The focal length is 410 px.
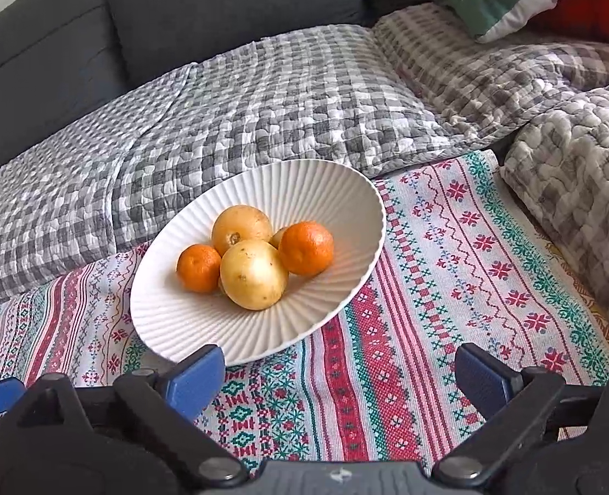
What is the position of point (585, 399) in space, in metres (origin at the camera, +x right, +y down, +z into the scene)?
(0.063, 0.035, 0.072)

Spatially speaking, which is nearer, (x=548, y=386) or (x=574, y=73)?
(x=548, y=386)

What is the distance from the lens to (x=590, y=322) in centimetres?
19.7

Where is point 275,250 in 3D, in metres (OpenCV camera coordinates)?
(-0.021, 0.002, 0.297)

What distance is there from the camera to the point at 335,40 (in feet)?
2.080

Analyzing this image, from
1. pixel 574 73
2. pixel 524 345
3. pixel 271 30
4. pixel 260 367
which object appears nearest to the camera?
pixel 524 345

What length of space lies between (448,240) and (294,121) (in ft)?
0.665

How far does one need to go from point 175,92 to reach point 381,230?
1.782 feet

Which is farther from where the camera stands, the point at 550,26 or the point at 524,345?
the point at 550,26

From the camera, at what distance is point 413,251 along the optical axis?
11.58 inches

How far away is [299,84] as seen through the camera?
47.5 centimetres

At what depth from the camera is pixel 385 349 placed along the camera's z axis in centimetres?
23.6

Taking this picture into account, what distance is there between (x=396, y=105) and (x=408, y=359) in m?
0.267

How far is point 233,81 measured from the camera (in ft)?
2.003

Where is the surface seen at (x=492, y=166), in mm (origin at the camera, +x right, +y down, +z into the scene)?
(152, -67, 304)

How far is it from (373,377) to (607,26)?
1.528 ft

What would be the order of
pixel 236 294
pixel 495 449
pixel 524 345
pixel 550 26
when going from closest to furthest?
pixel 495 449 → pixel 524 345 → pixel 236 294 → pixel 550 26

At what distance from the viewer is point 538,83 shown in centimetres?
30.1

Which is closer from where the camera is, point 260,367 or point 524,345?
point 524,345

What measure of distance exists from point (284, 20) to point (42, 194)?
1.770ft

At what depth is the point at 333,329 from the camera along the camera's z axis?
274mm

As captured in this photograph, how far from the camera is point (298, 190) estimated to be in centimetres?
35.7

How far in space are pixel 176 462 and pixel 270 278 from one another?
222mm
